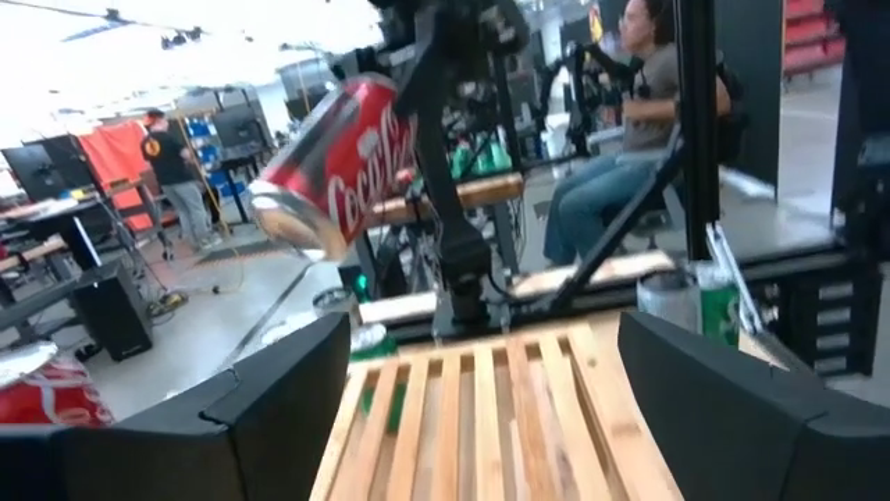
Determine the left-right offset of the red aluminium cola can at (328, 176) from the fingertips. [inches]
Something like 3.0 inches left.
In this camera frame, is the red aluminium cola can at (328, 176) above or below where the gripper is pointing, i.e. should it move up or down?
Up, toward the red aluminium cola can at (328, 176).
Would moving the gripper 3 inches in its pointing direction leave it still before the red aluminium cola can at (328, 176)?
yes
